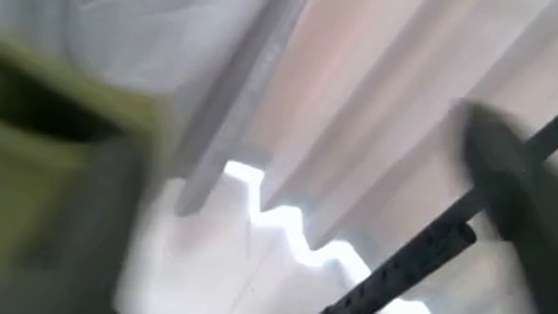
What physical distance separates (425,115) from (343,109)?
0.609 feet

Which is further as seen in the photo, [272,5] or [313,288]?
[313,288]

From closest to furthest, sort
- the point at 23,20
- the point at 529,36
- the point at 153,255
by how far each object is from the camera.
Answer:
the point at 23,20, the point at 529,36, the point at 153,255

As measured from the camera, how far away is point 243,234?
1294mm

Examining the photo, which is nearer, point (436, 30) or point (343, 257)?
point (436, 30)

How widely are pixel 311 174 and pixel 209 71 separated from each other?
68.3 cm

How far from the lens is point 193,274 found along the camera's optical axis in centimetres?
115.8

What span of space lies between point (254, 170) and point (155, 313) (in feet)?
1.576

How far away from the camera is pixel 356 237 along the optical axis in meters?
1.372

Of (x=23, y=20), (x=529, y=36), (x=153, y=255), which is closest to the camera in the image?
(x=23, y=20)

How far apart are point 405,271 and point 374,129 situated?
0.674 metres

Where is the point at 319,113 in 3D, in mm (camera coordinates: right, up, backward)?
(94, 105, -1197)

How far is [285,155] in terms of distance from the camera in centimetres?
129.2

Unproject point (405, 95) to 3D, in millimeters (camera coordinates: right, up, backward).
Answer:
(277, 137, -1099)

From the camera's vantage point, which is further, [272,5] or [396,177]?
[396,177]

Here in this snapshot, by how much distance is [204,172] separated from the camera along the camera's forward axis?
787mm

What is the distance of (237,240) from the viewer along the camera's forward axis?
1270 mm

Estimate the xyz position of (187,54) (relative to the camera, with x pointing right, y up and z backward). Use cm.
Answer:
(-11.6, 12.9, -62.1)

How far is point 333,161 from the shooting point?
4.114 ft

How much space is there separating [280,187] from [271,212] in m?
0.093

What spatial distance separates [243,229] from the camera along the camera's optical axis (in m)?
1.300

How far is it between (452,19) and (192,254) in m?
0.773

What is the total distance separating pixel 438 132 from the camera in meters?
1.094
